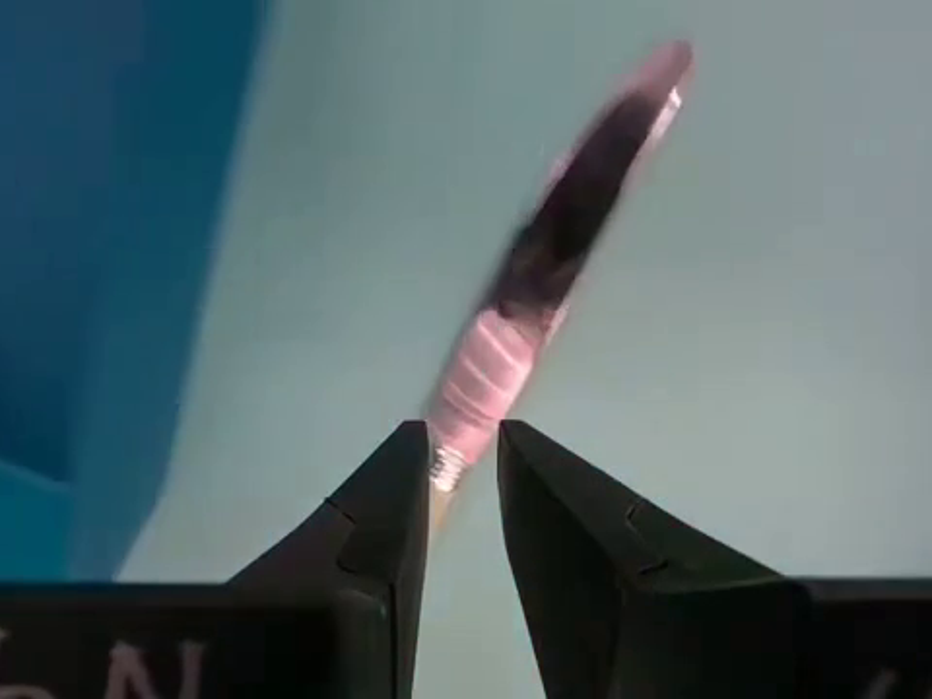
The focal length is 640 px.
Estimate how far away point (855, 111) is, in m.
0.138
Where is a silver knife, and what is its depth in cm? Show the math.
Location: (521, 311)
Edge pixels: (507, 255), (569, 288)
Apparent size = √((569 - 507)² + (288 - 255)²) = 70 px
Real size ≈ 1.8 cm
Depth = focal length · real size / apparent size = 640 · 1.8 / 70 = 16.5 cm
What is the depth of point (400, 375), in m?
0.182
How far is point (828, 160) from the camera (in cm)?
14.3
